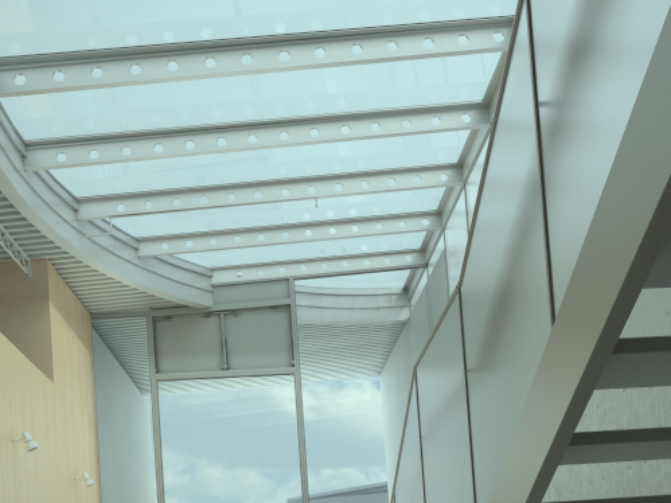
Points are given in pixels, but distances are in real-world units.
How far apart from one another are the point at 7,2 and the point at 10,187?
7.84ft

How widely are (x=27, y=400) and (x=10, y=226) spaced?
1869mm

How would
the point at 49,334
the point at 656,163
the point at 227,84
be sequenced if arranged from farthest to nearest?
1. the point at 49,334
2. the point at 227,84
3. the point at 656,163

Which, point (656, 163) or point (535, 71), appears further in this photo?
point (535, 71)

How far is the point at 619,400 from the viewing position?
752cm

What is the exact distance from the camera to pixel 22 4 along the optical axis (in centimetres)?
907

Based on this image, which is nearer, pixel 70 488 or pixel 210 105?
pixel 210 105

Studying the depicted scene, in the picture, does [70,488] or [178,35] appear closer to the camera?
[178,35]

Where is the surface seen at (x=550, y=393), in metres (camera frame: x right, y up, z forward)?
(0.57, -0.37, 3.03)

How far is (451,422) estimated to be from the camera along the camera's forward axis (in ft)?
15.9

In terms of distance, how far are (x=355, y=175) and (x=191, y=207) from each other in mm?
1860

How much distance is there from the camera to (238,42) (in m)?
10.0

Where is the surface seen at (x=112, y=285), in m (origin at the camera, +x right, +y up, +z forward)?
(-2.80, -0.47, 14.94)

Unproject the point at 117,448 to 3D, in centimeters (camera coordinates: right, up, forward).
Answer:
(-301, -269, 1579)

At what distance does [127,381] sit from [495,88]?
7.15 metres

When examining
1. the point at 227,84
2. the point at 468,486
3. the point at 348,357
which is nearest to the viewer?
the point at 468,486

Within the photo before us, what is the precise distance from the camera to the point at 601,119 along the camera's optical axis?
263 centimetres

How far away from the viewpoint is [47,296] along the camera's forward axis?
13340mm

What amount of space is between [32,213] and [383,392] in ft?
20.2

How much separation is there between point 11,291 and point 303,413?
451cm

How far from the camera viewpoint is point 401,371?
53.5 ft

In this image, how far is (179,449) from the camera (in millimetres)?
15825

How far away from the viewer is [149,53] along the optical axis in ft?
32.9
